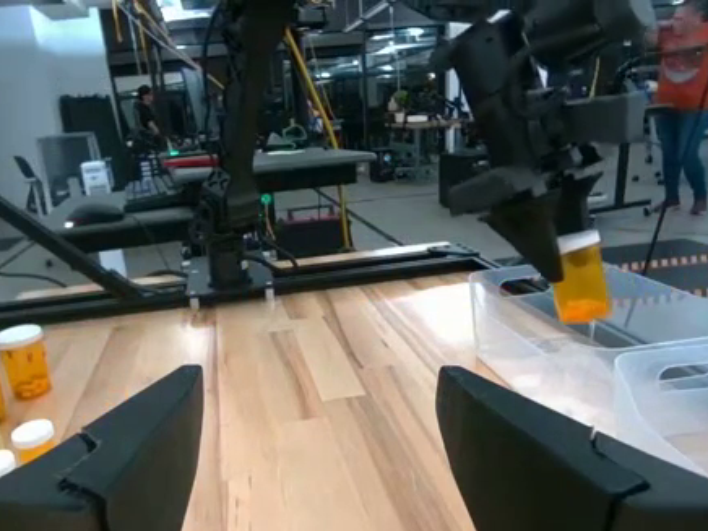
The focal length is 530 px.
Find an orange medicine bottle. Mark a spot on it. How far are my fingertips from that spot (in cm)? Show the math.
Where the fingertips would meet: pixel (330, 383), depth ≈ 10.9 cm
Orange medicine bottle: pixel (582, 276), depth ≈ 42.9 cm
Forward = object depth − fingertip depth = 42.9 − 10.9 = 32.0 cm
Right of the fingertips ≈ 23.9 cm
Down from the fingertips ≈ -3.3 cm
Total distance = √(forward² + right² + down²) = √(32.0² + 23.9² + (-3.3)²) = 40.1 cm
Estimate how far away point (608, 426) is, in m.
0.393
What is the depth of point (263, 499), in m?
0.364
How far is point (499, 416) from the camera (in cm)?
8.2
